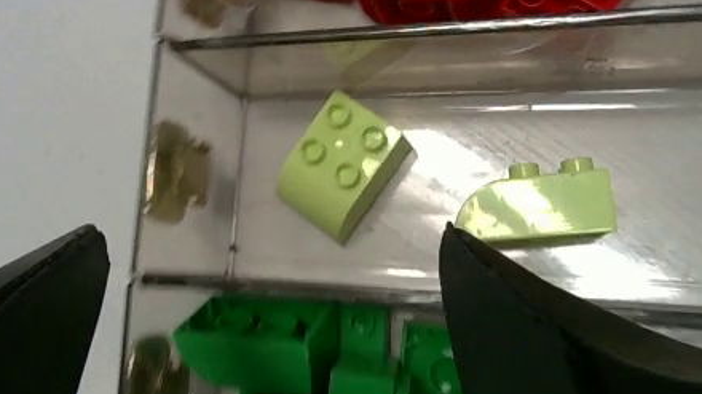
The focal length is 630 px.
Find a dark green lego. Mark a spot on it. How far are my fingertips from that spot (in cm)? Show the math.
Where the fingertips would meet: pixel (272, 241), depth ≈ 14.9 cm
Dark green lego: pixel (272, 346), depth ≈ 19.5 cm
Forward = object depth − fingertip depth = 19.5 − 14.9 = 4.6 cm
Right of the fingertips ≈ -0.2 cm
Down from the fingertips ≈ 3.8 cm
Distance = √(forward² + right² + down²) = √(4.6² + (-0.2)² + 3.8²) = 6.0 cm
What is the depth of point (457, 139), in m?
0.24
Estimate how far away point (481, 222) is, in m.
0.20
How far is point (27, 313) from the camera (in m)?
0.11
